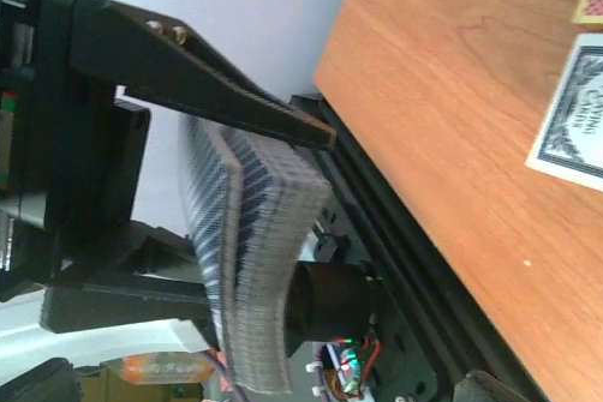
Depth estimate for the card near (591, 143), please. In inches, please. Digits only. 8.0
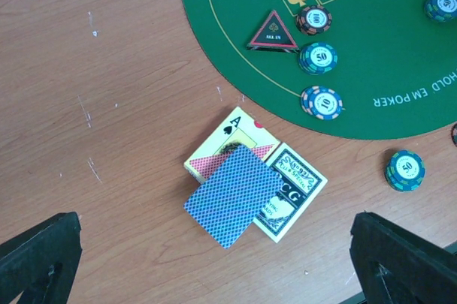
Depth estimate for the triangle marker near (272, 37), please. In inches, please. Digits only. 14.8
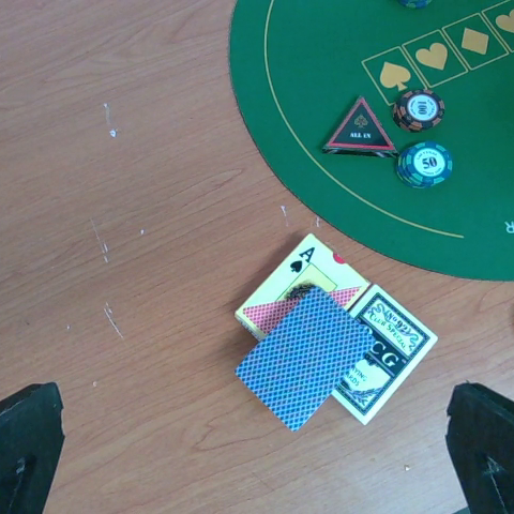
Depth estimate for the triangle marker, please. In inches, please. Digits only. 14.9
